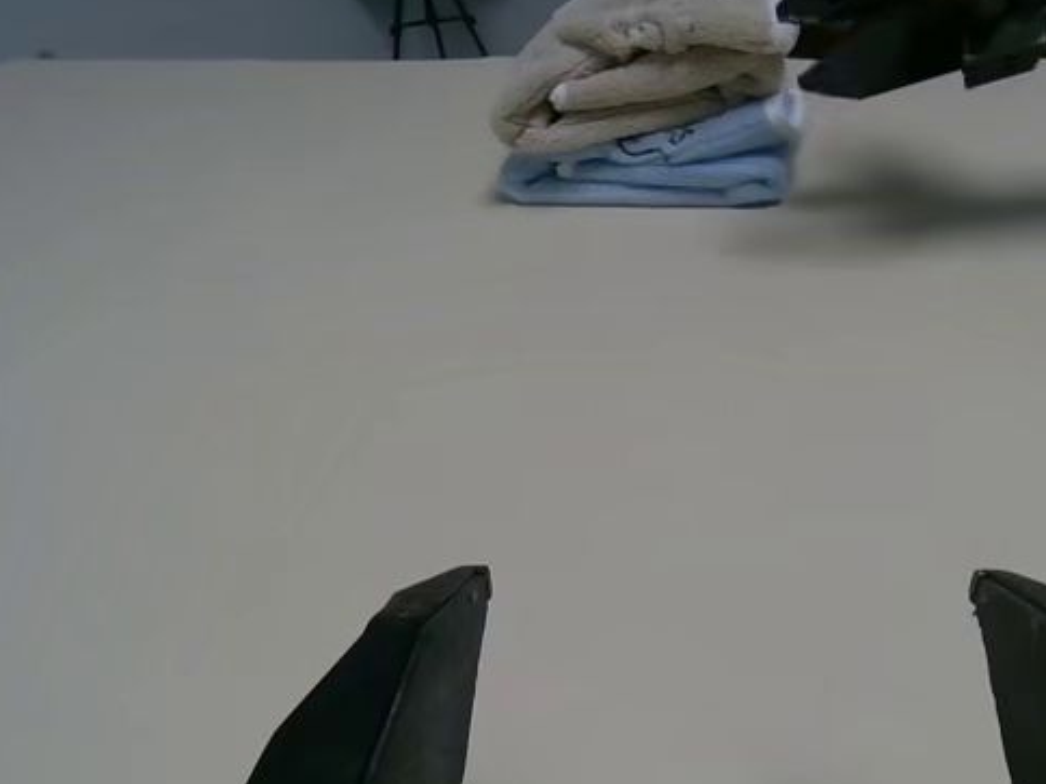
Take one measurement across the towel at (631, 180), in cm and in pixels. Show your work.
Real size ≈ 16.1 cm
Edges: (530, 204), (795, 143)
Size in the image = √((795 - 530)² + (204 - 143)²) = 272 px
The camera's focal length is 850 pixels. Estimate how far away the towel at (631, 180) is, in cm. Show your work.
Distance from the camera = focal length × real size / size in the image = 850 × 16.1 / 272 = 50.3 cm
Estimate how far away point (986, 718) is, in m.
0.213
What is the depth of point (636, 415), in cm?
32.9
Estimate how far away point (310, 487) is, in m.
0.308
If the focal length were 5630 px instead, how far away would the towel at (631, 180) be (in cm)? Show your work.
Distance from the camera = focal length × real size / size in the image = 5630 × 16.1 / 272 = 333.2 cm
